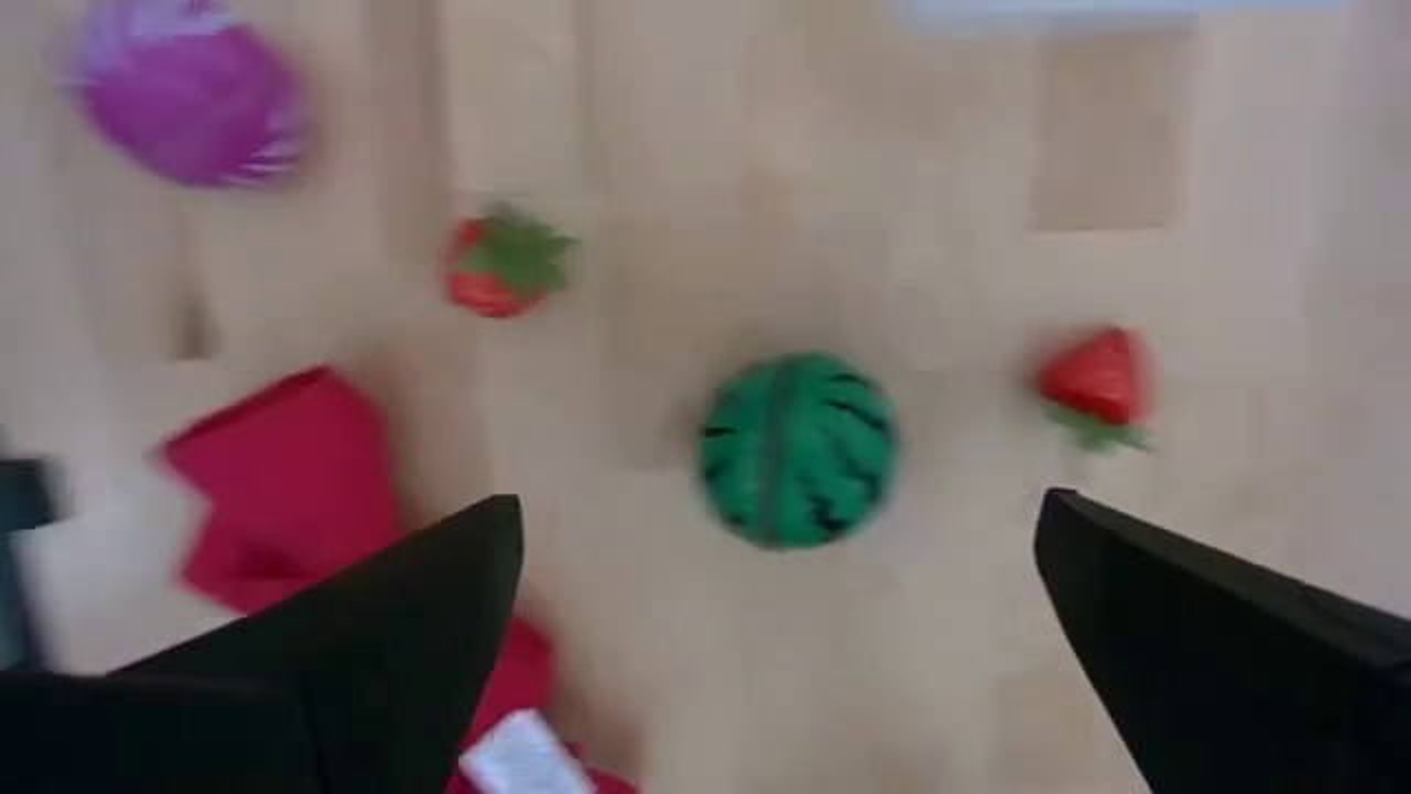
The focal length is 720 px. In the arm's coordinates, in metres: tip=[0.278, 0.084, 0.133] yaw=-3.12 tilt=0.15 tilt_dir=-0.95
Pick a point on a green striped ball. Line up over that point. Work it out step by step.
Green striped ball: at (796, 448)
Where the gripper would land: (775, 386)
Error right in the picture ≈ 0.007 m
Error up in the picture ≈ -0.016 m
Picture right, in the arm's axes = (cos(yaw), sin(yaw)) = (cos(-3.12), sin(-3.12)) = (-1.000, -0.022)
Picture up, in the arm's axes = (-sin(yaw), cos(yaw)) = (0.022, -1.000)
Move = error right × picture right + error up × picture up = 0.007 × (-1.000, -0.022) + (-0.016) × (0.022, -1.000) = (-0.007, 0.016) m
New position = tip + move = (0.278, 0.084) + (-0.007, 0.016) = (0.271, 0.100) m
Length of the move = √((-0.007)² + 0.016²) = 0.017 m
Lined up before the move (within 0.02 m)? 0.017 < 0.02, so yes
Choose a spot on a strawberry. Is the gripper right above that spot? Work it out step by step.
Strawberry: at (1096, 378)
Where the gripper would land: (775, 386)
Error right in the picture ≈ 0.101 m
Error up in the picture ≈ -0.001 m
Picture right, in the arm's axes = (cos(yaw), sin(yaw)) = (cos(-3.12), sin(-3.12)) = (-1.000, -0.022)
Picture up, in the arm's axes = (-sin(yaw), cos(yaw)) = (0.022, -1.000)
Move = error right × picture right + error up × picture up = 0.101 × (-1.000, -0.022) + (-0.001) × (0.022, -1.000) = (-0.101, -0.001) m
New position = tip + move = (0.278, 0.084) + (-0.101, -0.001) = (0.177, 0.083) m
Length of the move = √((-0.101)² + (-0.001)²) = 0.101 m
Lined up (within 0.02 m)? 0.101 ≥ 0.02, so no
